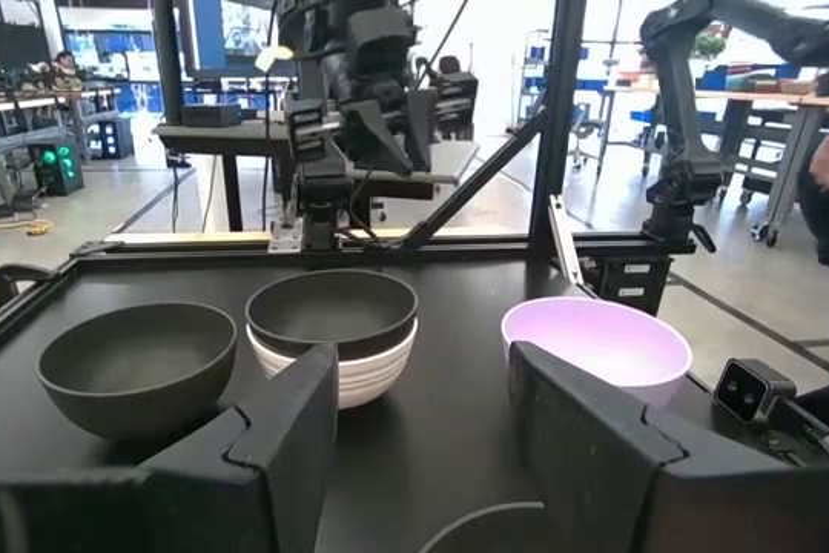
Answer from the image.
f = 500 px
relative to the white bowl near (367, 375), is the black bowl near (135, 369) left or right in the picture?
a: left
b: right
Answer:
a
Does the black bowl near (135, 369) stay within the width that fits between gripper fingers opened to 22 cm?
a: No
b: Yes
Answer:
b
